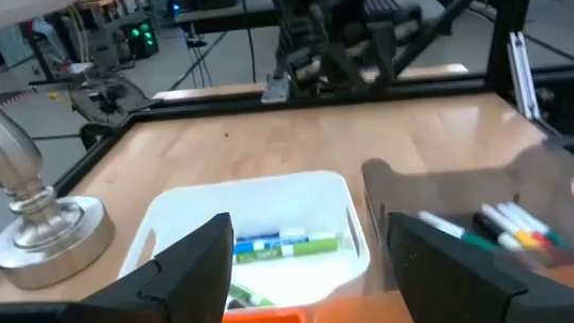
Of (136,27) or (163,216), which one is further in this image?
(136,27)

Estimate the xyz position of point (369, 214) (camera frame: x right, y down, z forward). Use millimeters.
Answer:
(97, 62, 408)

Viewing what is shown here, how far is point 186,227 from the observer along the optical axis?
375mm

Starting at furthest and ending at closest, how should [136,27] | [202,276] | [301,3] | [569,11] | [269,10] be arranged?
1. [136,27]
2. [569,11]
3. [269,10]
4. [301,3]
5. [202,276]

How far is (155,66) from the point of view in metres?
4.210

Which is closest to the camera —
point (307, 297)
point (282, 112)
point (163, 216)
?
point (307, 297)

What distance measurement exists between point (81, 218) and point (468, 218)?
0.447 meters

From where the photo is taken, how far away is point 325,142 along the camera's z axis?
569mm

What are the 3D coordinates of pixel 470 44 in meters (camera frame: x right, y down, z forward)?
(1.743, -1.114, 3.342)

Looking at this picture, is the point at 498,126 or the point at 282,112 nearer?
the point at 498,126

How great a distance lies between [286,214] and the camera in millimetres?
376

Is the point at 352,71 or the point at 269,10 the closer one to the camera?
the point at 352,71

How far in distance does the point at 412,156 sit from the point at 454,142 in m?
0.074

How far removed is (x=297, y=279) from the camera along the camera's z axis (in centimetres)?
34.0

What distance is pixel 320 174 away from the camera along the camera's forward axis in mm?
353

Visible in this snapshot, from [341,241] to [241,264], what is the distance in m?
0.107

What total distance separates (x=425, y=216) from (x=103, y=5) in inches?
215.93

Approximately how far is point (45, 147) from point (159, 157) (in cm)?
283.6

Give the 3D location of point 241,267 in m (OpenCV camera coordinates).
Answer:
(-0.048, 0.111, 0.357)

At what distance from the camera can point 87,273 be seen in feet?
1.250

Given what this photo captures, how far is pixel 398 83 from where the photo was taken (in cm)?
69.9

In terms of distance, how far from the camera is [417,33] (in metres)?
0.463

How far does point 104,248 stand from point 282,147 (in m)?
0.300
